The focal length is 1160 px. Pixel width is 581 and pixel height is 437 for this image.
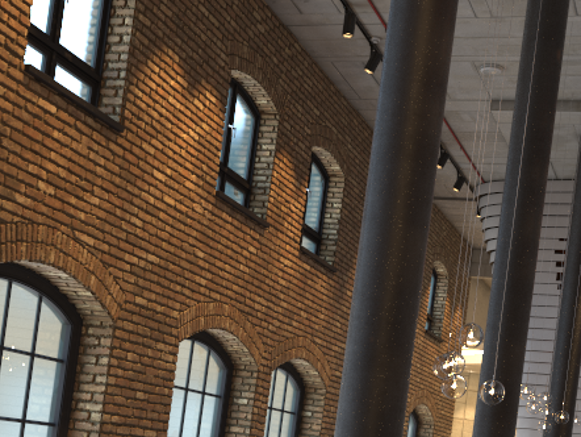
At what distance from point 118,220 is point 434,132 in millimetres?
4303

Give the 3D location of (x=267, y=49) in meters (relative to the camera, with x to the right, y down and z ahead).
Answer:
(-0.27, -1.85, 13.43)

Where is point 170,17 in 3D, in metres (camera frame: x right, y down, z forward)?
(-1.12, -1.82, 11.06)

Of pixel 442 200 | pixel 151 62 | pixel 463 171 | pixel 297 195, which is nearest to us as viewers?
pixel 151 62

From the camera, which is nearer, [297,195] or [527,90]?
[527,90]

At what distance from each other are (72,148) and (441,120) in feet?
12.4

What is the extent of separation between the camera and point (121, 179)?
10.3 meters

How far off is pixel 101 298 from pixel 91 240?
1.79 ft

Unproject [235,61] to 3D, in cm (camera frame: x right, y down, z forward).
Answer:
(-59, -162, 1261)

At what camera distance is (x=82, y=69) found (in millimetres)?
10019

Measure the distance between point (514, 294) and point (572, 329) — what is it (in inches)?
211

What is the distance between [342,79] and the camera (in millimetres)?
15599

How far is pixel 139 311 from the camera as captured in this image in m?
10.7

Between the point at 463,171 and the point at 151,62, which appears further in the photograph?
the point at 463,171

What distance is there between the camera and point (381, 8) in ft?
43.1

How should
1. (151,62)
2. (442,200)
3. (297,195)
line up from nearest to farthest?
1. (151,62)
2. (297,195)
3. (442,200)

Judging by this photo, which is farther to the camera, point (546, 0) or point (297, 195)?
point (297, 195)

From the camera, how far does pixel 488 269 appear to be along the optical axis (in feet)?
83.9

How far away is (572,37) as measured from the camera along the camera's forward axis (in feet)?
43.8

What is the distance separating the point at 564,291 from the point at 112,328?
7.66 meters

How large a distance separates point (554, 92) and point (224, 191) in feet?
12.6

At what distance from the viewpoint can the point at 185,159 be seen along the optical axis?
11.5m

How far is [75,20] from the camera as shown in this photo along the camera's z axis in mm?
9988
